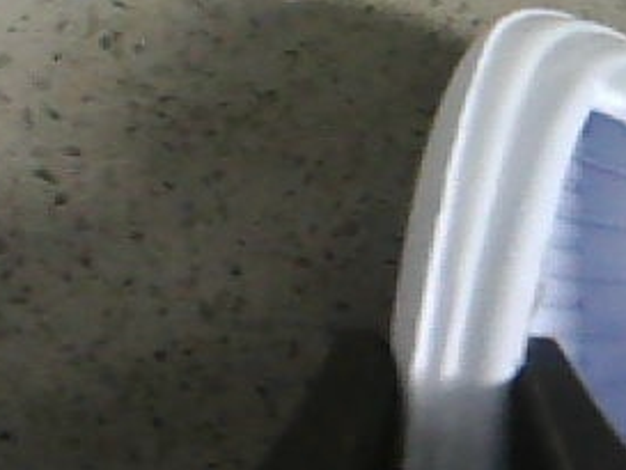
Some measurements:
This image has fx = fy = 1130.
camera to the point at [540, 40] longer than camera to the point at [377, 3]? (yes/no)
no
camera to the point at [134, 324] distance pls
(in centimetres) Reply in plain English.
The point at [134, 324] sits about 19.0 cm away.
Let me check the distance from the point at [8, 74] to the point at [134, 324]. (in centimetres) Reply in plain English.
It's about 4.4 cm.
